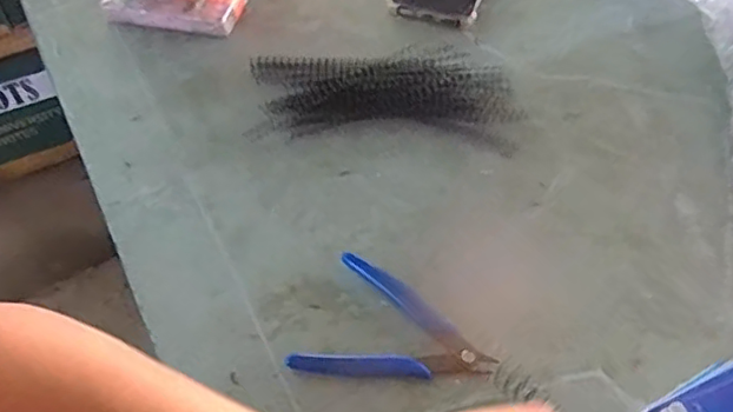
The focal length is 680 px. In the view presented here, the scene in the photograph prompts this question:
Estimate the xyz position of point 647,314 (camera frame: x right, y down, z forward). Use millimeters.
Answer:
(191, 74, 460)

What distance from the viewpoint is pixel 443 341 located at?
447 mm

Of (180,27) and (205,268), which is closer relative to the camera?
(205,268)

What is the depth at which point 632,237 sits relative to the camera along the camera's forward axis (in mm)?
495

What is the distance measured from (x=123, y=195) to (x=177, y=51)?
15.8cm

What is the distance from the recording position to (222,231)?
1.633 feet

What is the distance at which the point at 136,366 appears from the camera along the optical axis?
314mm

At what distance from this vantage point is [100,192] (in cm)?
52.1

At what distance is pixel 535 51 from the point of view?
23.52 inches

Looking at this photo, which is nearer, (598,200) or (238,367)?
(238,367)

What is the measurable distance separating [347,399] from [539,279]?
0.507ft

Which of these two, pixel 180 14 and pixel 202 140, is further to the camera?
pixel 180 14

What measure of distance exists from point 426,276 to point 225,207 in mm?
158

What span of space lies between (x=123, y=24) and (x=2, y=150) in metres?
1.048

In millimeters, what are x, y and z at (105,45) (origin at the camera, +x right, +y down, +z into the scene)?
(-240, -148, 622)

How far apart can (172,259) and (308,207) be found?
0.105m

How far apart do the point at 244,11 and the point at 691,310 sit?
44.6 centimetres

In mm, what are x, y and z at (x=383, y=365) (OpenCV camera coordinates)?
(11, 103, 436)

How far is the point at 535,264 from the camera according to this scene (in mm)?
475

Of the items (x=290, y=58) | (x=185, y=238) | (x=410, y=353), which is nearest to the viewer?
(x=410, y=353)

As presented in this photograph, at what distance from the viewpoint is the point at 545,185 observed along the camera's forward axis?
0.517 metres

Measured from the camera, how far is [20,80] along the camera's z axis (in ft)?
4.388

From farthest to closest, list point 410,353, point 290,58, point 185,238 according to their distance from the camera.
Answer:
point 290,58, point 185,238, point 410,353
